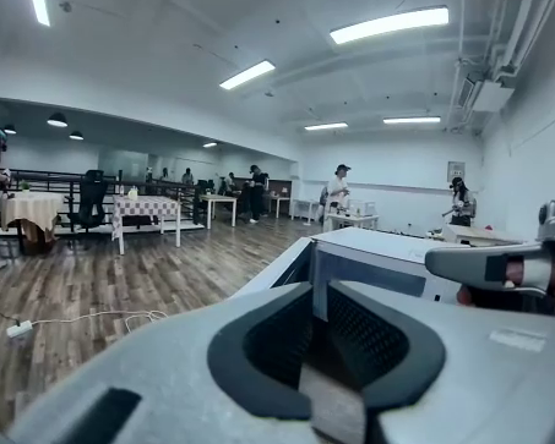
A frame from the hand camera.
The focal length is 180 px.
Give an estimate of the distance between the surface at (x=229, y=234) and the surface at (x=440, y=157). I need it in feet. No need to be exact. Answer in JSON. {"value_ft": 18}
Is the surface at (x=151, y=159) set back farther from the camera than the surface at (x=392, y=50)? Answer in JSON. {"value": true}
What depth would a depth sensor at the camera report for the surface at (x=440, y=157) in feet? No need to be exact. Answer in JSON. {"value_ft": 11}
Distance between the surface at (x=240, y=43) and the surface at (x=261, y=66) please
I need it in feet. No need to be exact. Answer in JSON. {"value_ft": 4}
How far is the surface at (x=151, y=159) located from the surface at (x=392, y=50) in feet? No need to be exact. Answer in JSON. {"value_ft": 21}
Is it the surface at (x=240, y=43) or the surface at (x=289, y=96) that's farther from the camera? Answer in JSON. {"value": "surface at (x=289, y=96)"}
